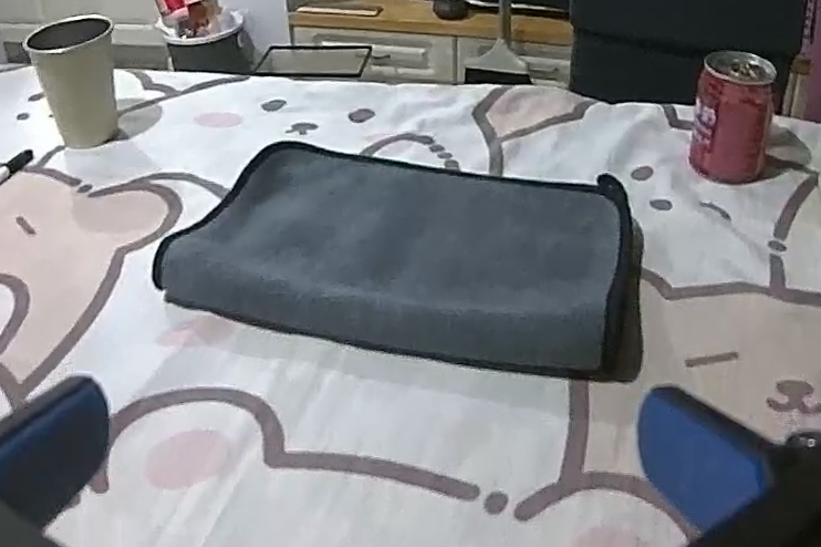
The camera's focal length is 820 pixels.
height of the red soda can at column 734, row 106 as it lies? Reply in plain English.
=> It stands 3.4 in high.
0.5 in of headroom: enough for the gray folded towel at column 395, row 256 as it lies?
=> no
